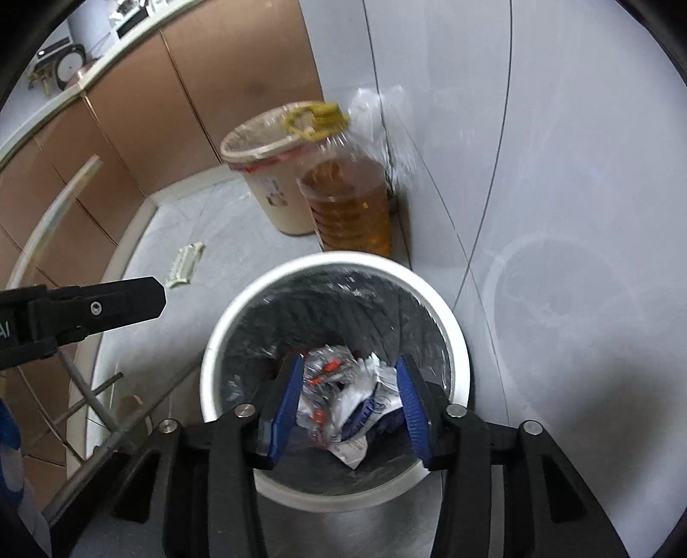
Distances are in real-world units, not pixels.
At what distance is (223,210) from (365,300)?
0.762 metres

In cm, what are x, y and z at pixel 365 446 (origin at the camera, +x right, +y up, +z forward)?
(1.9, -18.9, 28.7)

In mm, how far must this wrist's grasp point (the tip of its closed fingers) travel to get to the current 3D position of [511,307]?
101

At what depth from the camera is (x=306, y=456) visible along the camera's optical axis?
260 mm

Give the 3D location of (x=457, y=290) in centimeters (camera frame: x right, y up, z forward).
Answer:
(10.8, 0.2, 25.4)

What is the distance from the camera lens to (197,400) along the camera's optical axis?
0.482 meters

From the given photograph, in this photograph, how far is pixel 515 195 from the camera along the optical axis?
113 mm

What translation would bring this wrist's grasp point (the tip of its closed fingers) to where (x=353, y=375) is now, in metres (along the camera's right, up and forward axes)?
(0.003, -0.065, 0.186)

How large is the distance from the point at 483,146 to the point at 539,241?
0.075 metres

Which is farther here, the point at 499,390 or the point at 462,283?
the point at 462,283

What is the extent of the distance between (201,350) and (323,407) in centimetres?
40.1

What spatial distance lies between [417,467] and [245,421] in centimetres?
15.7

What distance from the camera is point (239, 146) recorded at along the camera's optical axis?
538 mm

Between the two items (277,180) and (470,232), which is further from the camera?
(277,180)

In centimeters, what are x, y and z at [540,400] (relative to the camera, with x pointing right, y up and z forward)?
(10.1, -5.7, 10.5)

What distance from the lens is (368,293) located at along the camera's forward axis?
29.1 centimetres

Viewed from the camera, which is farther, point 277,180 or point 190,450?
point 277,180

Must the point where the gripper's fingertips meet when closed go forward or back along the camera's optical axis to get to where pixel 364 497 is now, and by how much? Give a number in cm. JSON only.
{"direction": "forward", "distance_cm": 2.8}

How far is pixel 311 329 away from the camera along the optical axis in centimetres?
34.3

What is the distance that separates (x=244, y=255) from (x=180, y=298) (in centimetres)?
23.2

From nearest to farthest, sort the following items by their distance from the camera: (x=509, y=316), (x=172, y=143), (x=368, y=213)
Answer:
(x=509, y=316)
(x=368, y=213)
(x=172, y=143)

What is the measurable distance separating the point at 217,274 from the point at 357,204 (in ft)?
1.528

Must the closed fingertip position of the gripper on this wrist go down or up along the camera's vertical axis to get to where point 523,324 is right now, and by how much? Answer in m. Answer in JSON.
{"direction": "up", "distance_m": 0.019}

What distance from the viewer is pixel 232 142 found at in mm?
521

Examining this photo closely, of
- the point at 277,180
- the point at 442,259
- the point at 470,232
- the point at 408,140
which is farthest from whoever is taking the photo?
the point at 277,180

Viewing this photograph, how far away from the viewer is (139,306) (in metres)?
0.085

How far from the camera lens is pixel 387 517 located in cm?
31.9
